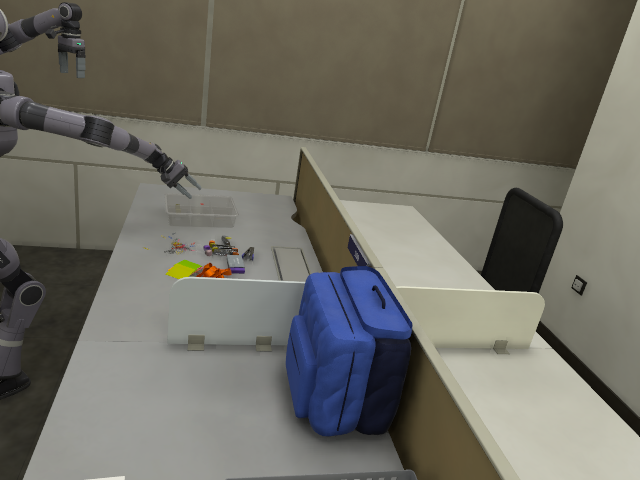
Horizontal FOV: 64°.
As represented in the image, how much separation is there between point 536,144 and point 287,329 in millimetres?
2839

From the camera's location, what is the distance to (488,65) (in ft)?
10.517

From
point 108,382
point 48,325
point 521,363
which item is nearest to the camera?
point 108,382

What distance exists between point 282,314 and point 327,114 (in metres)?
2.088

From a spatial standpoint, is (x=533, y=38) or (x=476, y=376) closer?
(x=476, y=376)

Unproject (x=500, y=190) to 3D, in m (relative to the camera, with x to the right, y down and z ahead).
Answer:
(1.281, -0.351, 3.610)

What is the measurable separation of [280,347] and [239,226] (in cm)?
79.5

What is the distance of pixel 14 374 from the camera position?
1.981 metres

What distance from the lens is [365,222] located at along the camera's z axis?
2279mm

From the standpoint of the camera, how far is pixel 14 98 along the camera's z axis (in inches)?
60.45

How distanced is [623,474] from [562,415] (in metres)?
0.179

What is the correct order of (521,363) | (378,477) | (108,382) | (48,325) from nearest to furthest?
(378,477), (108,382), (521,363), (48,325)

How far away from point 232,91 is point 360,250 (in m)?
1.920

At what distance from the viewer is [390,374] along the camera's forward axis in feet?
3.316

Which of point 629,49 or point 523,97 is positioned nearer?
point 629,49

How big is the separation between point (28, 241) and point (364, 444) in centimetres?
282.4

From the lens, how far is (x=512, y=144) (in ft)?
11.381

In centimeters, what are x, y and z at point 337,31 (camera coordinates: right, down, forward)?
(10.2, -121.0, 295.0)

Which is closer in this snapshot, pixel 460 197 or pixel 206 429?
pixel 206 429

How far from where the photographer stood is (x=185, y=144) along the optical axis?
10.039 feet

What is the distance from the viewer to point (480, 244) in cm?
377.0

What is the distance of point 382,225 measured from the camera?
7.472 feet

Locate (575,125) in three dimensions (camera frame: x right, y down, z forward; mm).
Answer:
(1759, -788, 3500)
